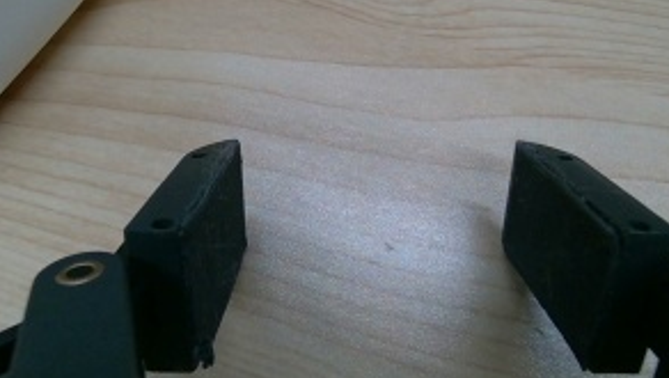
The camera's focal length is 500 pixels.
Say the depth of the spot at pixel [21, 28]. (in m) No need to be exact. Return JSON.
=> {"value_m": 0.11}
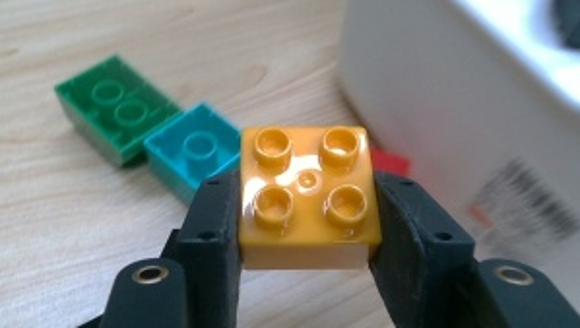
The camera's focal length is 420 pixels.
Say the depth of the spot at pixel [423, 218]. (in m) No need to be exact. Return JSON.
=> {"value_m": 0.08}
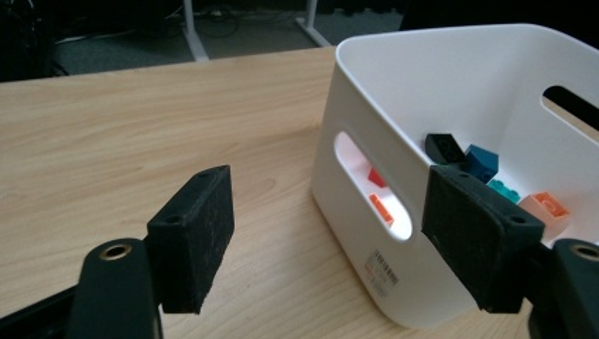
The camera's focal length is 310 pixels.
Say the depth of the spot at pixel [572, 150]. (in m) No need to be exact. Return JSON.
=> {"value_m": 0.30}
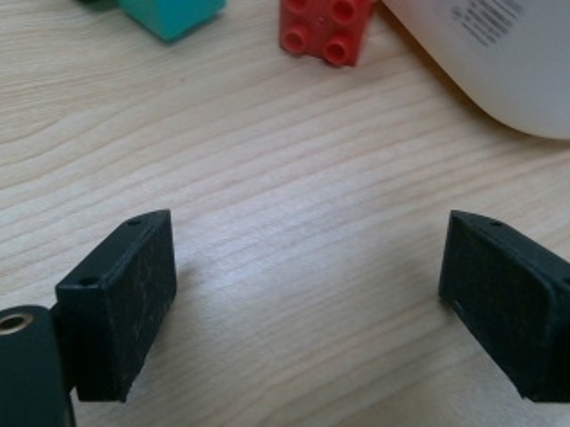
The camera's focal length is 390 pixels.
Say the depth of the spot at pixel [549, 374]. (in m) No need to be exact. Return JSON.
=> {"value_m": 0.06}
